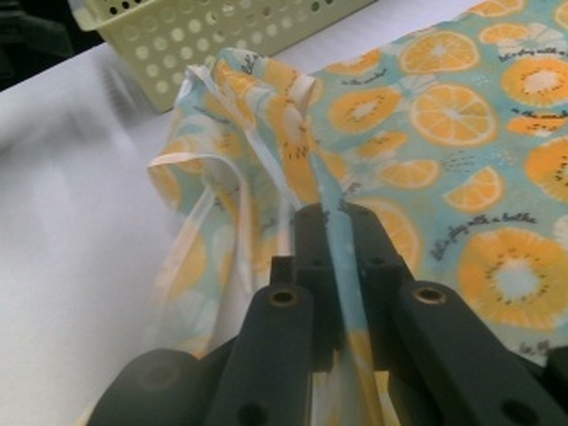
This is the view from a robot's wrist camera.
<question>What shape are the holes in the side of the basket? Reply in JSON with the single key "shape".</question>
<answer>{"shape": "round"}</answer>
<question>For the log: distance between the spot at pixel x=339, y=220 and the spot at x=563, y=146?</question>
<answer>16.4 cm</answer>
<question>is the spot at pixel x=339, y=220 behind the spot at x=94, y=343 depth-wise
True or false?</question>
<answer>False</answer>
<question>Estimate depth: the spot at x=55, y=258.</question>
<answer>25.0 cm</answer>
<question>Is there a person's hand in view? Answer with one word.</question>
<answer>No</answer>
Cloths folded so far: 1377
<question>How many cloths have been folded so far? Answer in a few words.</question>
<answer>1377 cloths</answer>
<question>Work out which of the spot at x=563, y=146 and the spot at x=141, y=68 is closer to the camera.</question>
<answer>The spot at x=563, y=146</answer>
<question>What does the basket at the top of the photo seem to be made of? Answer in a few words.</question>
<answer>Plastic</answer>
